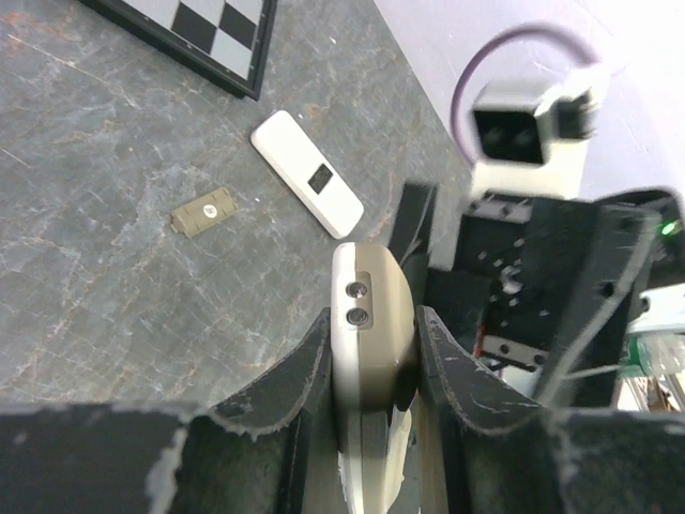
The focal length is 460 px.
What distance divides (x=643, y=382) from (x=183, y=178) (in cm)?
102.5

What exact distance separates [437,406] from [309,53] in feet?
1.737

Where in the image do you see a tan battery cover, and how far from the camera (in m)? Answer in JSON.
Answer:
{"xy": [203, 211], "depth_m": 0.386}

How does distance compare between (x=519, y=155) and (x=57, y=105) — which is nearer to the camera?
(x=519, y=155)

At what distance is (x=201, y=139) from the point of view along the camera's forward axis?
40.5cm

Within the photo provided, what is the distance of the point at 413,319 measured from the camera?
12.8 centimetres

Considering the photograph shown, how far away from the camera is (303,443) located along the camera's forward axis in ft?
0.222

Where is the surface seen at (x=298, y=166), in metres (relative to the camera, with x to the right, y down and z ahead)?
(-0.041, -0.087, 0.451)

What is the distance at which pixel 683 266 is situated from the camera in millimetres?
263

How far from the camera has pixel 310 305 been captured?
43.6 cm

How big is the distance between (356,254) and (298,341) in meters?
0.306

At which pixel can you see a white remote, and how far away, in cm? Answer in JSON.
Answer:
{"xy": [307, 187], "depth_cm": 45.3}

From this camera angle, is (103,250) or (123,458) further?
(103,250)

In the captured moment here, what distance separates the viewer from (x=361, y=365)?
0.105 metres

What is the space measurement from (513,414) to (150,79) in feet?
1.327

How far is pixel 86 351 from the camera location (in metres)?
0.306

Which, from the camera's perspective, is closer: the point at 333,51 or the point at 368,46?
the point at 333,51

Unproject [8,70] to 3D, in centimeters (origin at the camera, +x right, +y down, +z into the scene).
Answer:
(-21.7, -12.2, 32.0)

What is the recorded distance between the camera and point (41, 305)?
0.296 m
